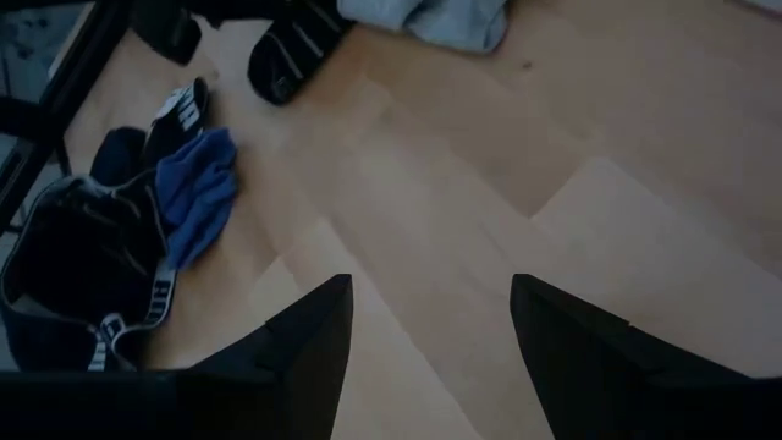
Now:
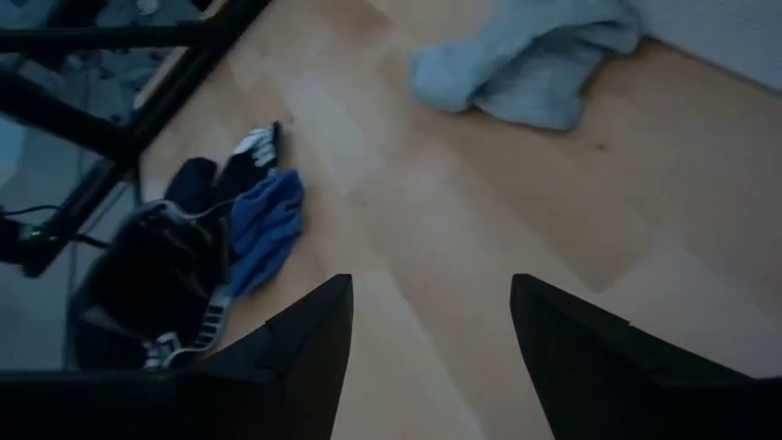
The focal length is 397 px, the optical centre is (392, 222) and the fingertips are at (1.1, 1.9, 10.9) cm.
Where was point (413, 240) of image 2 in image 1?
[351, 187]
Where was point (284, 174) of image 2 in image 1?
[210, 133]
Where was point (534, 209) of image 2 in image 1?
[466, 139]
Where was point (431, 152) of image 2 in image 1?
[363, 90]
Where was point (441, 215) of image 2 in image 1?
[377, 157]
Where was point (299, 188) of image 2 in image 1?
[231, 147]
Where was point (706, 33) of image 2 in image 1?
out of view
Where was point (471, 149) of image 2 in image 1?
[402, 82]
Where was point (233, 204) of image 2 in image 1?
[157, 171]
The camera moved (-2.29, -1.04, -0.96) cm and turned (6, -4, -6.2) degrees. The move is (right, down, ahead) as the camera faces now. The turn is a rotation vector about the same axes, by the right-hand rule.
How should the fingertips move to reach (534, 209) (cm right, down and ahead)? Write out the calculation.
Same point in image 1: (466, 139)
Lens distortion: small
Without the rotation = (466, 139) rotated by (-6, 4, 6.2) degrees = (500, 190)
Shift in x = 500 - 534 = -34 px
Pixels from centre = 500 - 392 = 108 px
Depth = (focal length * move right - pixels from centre * move ahead) / shift = (397 * (-2.29) - 108 * (-0.96)) / (-34) = (-909.13 - (-103.68)) / (-34) = -805.45 / (-34) = 23.7 cm
Right of the camera = (x - centre x) * depth / focal length = (534 - 392) * 23.7 / 397 = 8.5 cm
Down from the camera = (y - centre y) * depth / focal length = (209 - 222) * 23.7 / 397 = -0.8 cm
Offset = (right, down, depth) - fingertips = (8.5, -0.8, 23.7) - (1.1, 1.9, 10.9) = (7.4, -2.7, 12.8) cm
Between the fingers? no
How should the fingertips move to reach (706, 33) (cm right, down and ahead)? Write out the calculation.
Same point in image 1: out of view, so can't triangulate
Depth by eye ≈ 19.3 cm
Right of the camera ≈ 15.5 cm
Down from the camera ≈ -9.3 cm
Offset = (right, down, depth) - fingertips = (15.5, -9.3, 19.3) - (1.1, 1.9, 10.9) = (14.4, -11.2, 8.4) cm
Between the fingers? no
